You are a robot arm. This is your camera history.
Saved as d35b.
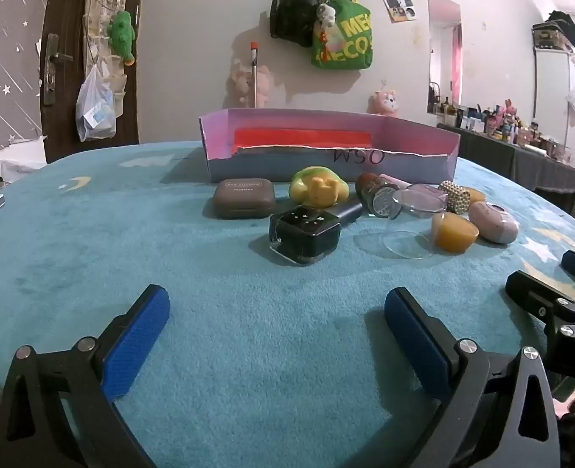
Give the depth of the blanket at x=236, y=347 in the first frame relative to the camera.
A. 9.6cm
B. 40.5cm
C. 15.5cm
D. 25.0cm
A.
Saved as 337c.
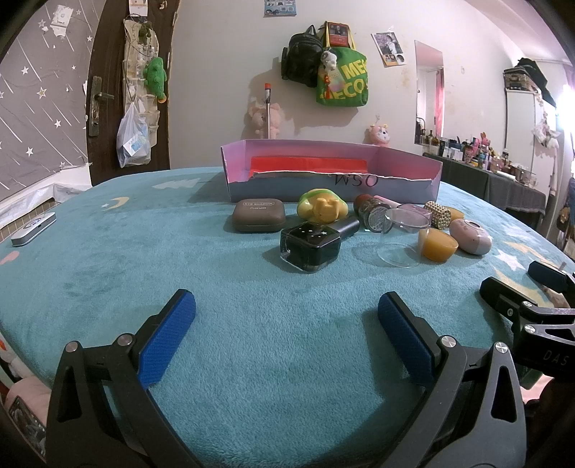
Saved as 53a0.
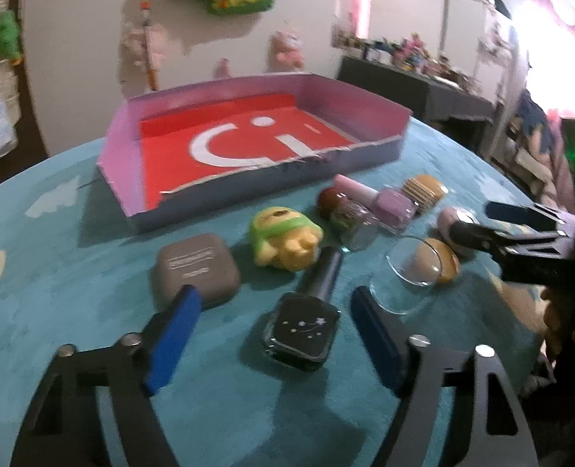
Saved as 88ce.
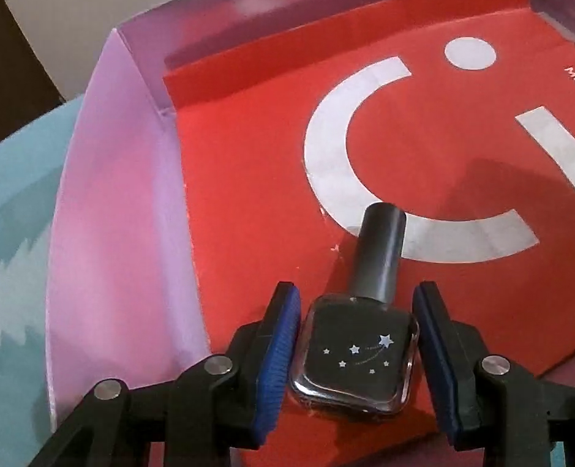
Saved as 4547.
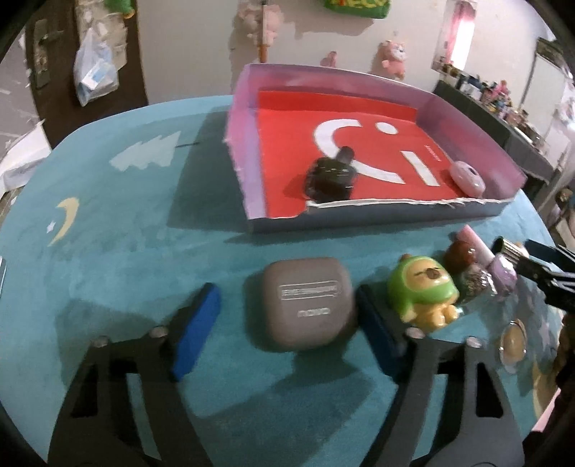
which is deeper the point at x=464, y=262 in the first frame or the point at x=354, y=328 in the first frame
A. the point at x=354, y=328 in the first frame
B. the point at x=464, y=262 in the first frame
B.
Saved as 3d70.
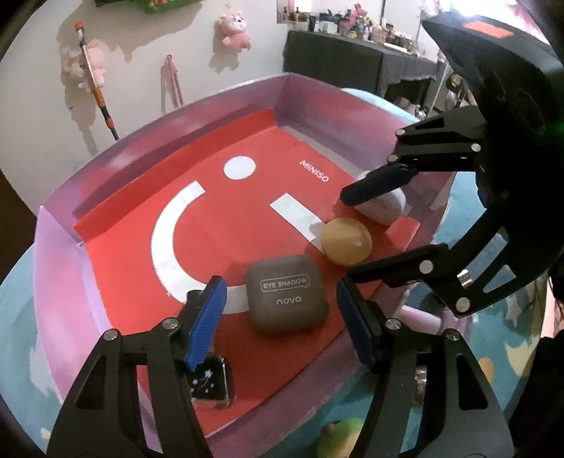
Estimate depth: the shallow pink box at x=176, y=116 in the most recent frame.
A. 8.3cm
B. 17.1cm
B.
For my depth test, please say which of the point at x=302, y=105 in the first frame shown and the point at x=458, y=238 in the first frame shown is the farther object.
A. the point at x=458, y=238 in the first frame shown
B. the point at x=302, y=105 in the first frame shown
B.
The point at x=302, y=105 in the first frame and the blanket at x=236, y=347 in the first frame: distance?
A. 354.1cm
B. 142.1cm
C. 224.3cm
B.
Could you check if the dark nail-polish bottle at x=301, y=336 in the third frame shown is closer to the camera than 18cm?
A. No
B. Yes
B.
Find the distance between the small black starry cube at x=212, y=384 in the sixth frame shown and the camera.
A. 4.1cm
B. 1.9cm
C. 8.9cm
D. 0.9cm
C.
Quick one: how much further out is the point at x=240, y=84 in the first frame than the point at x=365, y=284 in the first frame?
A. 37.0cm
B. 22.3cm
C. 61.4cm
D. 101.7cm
D.
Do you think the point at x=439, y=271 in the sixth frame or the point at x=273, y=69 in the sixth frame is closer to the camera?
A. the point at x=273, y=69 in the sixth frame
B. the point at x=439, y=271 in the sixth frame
B.
